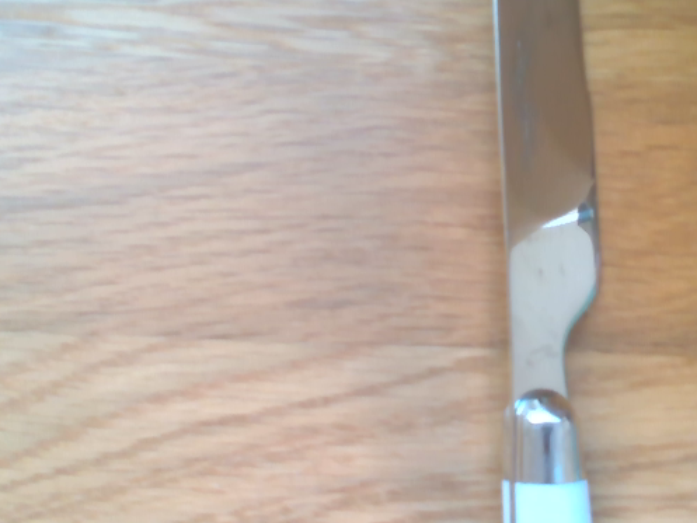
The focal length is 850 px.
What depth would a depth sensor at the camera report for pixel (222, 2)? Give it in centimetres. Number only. 16.2
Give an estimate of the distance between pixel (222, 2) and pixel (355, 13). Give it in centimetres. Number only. 2.5
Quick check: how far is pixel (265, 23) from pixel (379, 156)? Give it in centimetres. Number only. 3.4
